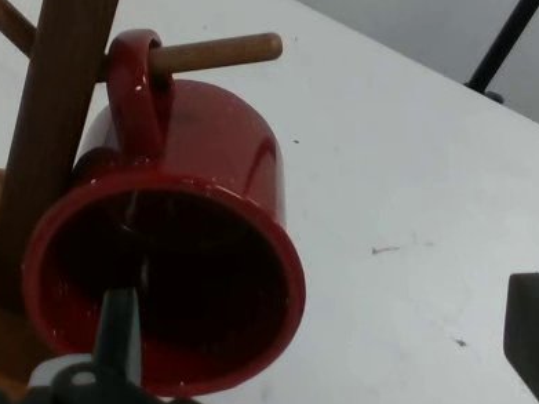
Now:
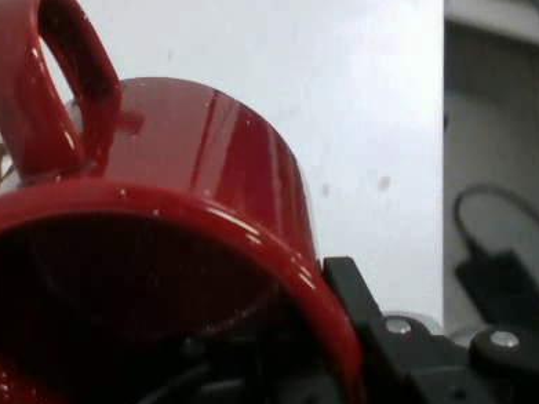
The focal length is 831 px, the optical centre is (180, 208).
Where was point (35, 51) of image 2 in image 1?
moved
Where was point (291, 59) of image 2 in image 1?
[433, 192]
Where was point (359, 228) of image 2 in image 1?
[495, 397]
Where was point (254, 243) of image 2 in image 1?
moved
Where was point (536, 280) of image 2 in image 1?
out of view
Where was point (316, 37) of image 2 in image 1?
[464, 180]
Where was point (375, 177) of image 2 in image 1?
hidden
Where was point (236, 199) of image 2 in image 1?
moved
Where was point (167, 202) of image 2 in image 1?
moved
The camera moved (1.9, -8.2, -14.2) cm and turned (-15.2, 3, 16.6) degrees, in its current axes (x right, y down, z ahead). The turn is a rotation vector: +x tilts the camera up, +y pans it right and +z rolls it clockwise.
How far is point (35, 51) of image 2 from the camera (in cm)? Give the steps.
Match in image 1: it moved, so can't triangulate
Depth by eye ≈ 14.3 cm
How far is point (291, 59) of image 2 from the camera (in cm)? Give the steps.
Match in image 1: (433, 192)
Lens distortion: small
Corrected for the turn = (433, 192) rotated by (15.2, -3, -16.6) degrees = (350, -100)
Disparity in y = -100 − 59 = -159 px
Pixels from centre = -100 − 208 = -308 px
Depth = (focal length × move down − pixels from centre × move ahead) ÷ disparity = (831 × (-8.2) − (-308) × (-14.2)) ÷ (-159) = (-6814.2 − 4373.6) ÷ (-159) = -11187.8 ÷ (-159) = 70.4 cm
